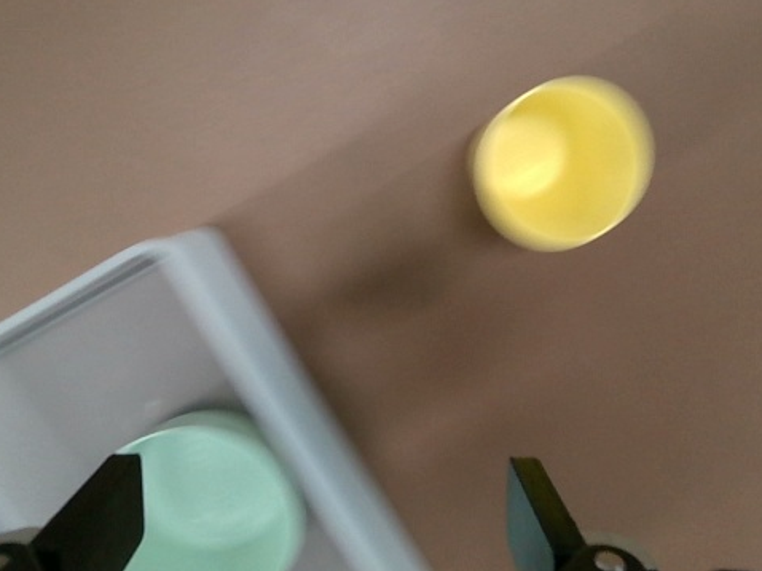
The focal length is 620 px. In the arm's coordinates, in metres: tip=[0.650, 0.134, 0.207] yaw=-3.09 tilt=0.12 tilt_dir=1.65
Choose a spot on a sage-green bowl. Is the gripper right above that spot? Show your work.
Sage-green bowl: at (211, 515)
Spot straight below the gripper: (348, 262)
Offset right in the image ≈ -0.095 m
Offset up in the image ≈ -0.169 m
Image right, in the arm's axes = (cos(yaw), sin(yaw)) = (cos(-3.09), sin(-3.09)) = (-0.999, -0.052)
Image up, in the arm's axes = (-sin(yaw), cos(yaw)) = (0.052, -0.999)
Move = offset right × image right + offset up × image up = -0.095 × (-0.999, -0.052) + (-0.169) × (0.052, -0.999) = (0.086, 0.174) m
New position = tip + move = (0.650, 0.134) + (0.086, 0.174) = (0.736, 0.308) m
Length of the move = √(0.086² + 0.174²) = 0.194 m
Lined up (within 0.02 m)? 0.194 ≥ 0.02, so no
